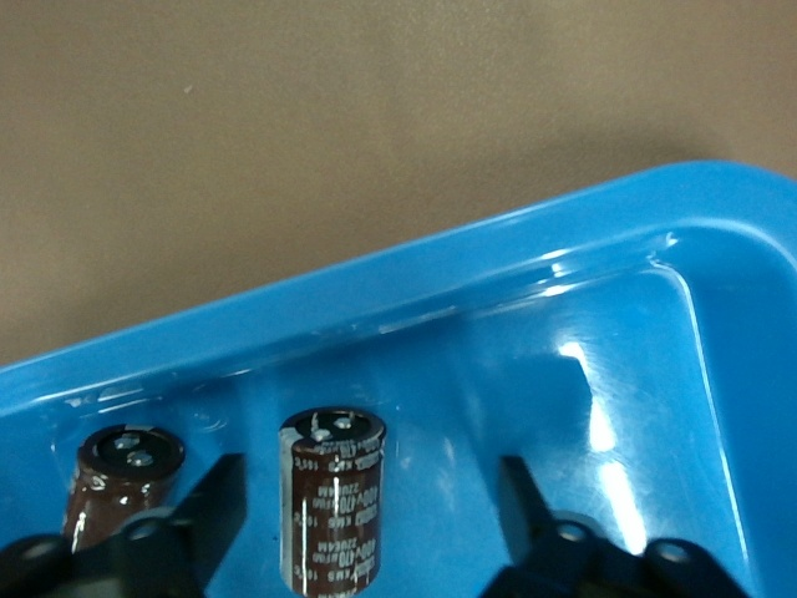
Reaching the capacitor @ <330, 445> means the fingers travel 8mm left, 29mm up and 37mm back.
